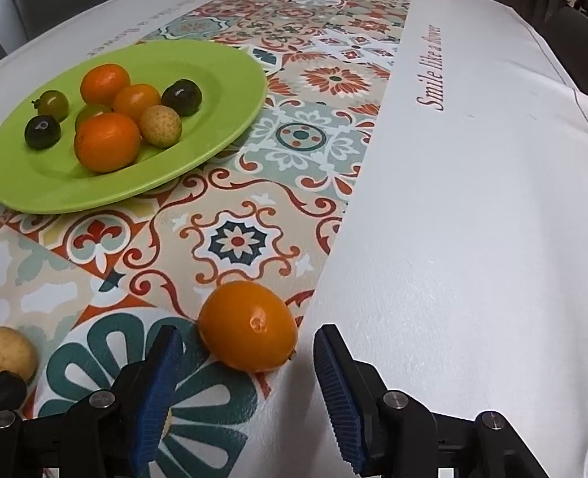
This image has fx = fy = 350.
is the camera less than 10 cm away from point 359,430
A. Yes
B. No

A.

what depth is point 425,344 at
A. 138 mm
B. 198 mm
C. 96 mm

A.

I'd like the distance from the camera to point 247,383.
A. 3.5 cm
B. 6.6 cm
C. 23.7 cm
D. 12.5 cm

D.

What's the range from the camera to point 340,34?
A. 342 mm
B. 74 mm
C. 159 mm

A.

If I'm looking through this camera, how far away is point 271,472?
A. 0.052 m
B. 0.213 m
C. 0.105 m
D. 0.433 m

C.

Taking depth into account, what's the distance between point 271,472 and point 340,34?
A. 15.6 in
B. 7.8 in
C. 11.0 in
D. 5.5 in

A.

